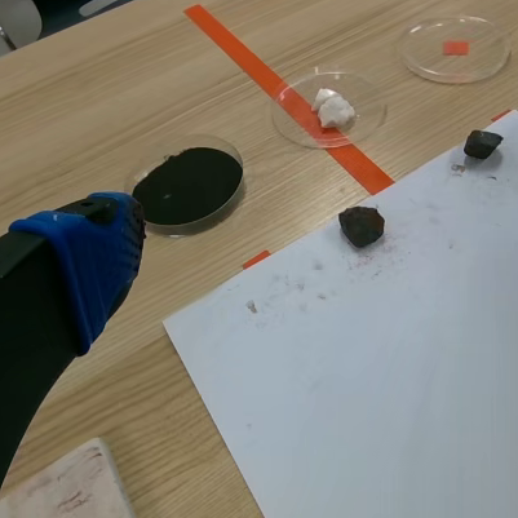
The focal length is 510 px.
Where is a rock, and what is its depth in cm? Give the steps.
Location: (363, 224)
Endpoints: (344, 234), (379, 216)
Size in the image = sqrt((379 - 344)^2 + (234 - 216)^2) = 39 px
Real size: about 2.5 cm
Depth = focal length * real size / size in the image = 510 * 2.5 / 39 = 32.7 cm
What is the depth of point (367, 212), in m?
0.32
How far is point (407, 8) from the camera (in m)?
0.49
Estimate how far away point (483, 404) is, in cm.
25.9
